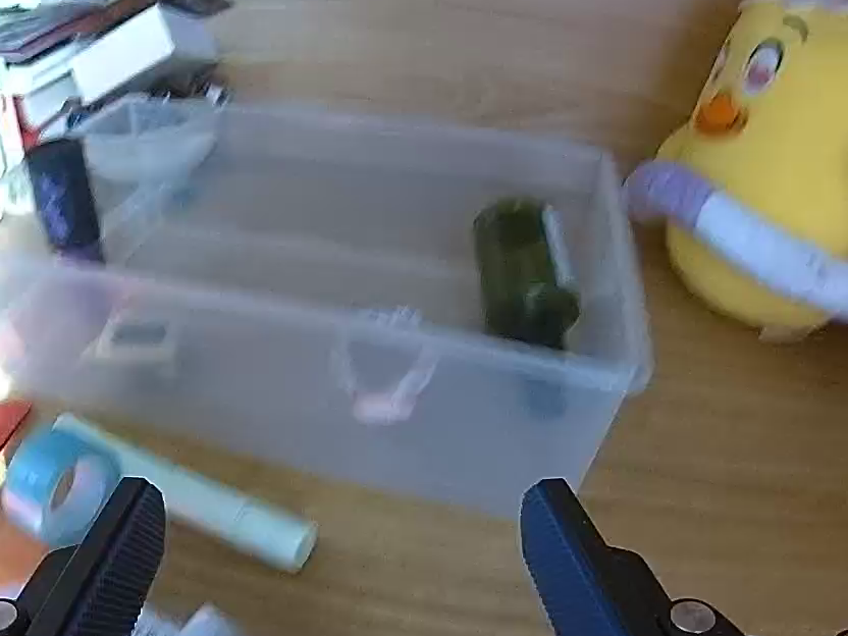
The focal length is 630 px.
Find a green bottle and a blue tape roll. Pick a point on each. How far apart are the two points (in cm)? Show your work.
Green bottle: pixel (529, 298), depth: about 24.6 cm
Blue tape roll: pixel (58, 477), depth: about 17.7 cm
Offset in the image plane: about 17.3 cm
Depth offset = 24.6 - 17.7 = 6.9 cm
Total distance = sqrt(offset in the image plane^2 + depth offset^2) = sqrt(17.3^2 + 6.9^2) = 18.6 cm
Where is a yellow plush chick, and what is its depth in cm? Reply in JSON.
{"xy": [806, 123], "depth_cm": 20.2}
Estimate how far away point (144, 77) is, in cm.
36.0
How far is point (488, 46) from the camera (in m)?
0.359
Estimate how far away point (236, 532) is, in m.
0.189
